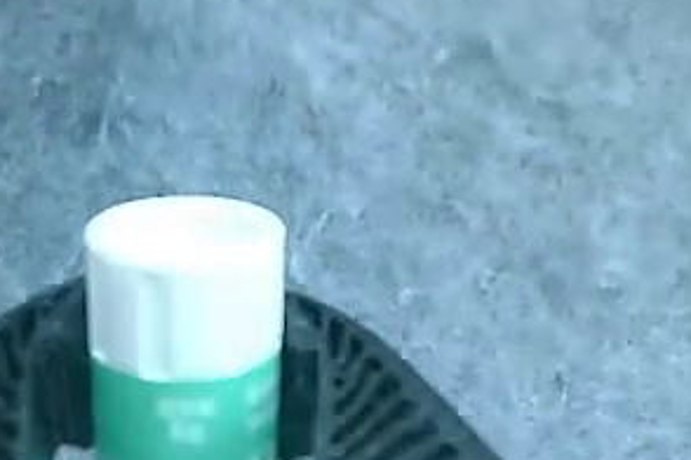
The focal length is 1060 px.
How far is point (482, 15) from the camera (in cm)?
23.6
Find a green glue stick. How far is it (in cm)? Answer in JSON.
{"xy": [184, 268], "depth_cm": 10.9}
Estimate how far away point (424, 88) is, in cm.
23.2
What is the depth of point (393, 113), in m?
0.231
